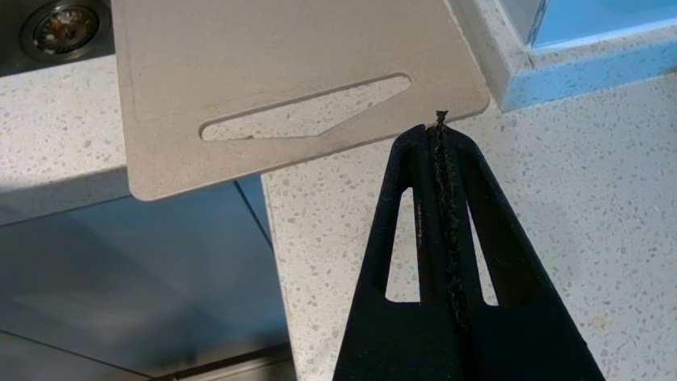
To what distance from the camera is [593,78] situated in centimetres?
33.6

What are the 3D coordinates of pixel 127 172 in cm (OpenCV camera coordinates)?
(-13.8, -1.3, 35.5)

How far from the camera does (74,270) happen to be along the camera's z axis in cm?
50.0

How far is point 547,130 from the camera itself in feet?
1.12

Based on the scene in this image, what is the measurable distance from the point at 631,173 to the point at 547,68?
89 mm

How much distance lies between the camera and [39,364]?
30.04 inches

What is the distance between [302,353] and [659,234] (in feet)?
0.74

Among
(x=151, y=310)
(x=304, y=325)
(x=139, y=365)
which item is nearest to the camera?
(x=304, y=325)

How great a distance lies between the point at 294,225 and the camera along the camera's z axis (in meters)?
0.33

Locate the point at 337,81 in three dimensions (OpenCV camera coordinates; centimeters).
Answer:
(0.0, -7.8, 36.9)

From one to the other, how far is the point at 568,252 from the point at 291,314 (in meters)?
0.17

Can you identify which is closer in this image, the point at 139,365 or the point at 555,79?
the point at 555,79

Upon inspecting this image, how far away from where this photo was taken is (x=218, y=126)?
0.36m

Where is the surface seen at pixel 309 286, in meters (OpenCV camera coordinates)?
(-0.016, 0.056, 0.312)

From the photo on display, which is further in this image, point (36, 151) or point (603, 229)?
point (36, 151)

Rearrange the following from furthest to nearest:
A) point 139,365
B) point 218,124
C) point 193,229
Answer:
point 139,365 → point 193,229 → point 218,124

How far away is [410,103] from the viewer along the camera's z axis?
0.36m

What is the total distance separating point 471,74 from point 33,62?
595mm

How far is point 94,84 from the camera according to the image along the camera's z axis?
1.289 feet

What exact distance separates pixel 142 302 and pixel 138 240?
0.628 feet

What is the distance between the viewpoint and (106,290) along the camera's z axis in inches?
22.27

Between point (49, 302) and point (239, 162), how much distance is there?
0.34 metres

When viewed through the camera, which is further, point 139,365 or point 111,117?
point 139,365
